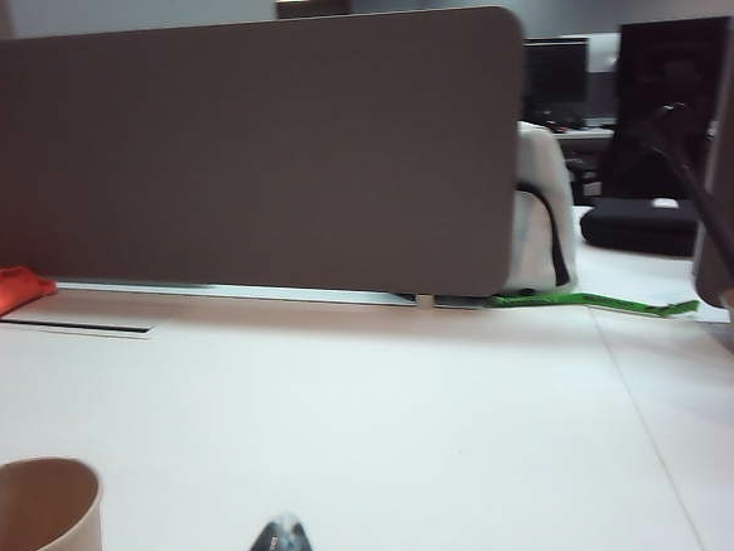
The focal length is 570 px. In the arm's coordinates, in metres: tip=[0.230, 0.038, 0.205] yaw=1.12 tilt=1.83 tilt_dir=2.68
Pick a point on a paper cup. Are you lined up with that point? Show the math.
Paper cup: at (15, 536)
Going straight down, the gripper lands: below the picture
Gap right in the picture ≈ -0.161 m
Gap up in the picture ≈ 0.161 m
Picture right, in the arm's axes = (cos(yaw), sin(yaw)) = (cos(1.12), sin(1.12)) = (0.436, 0.900)
Picture up, in the arm's axes = (-sin(yaw), cos(yaw)) = (-0.900, 0.436)
Move = gap right · picture right + gap up · picture up = -0.161 · (0.436, 0.900) + 0.161 · (-0.900, 0.436) = (-0.215, -0.075) m
New position = tip + move = (0.230, 0.038) + (-0.215, -0.075) = (0.015, -0.037) m
Length of the move = √((-0.215)² + (-0.075)²) = 0.228 m
Lined up (within 0.02 m)? 0.228 ≥ 0.02, so no
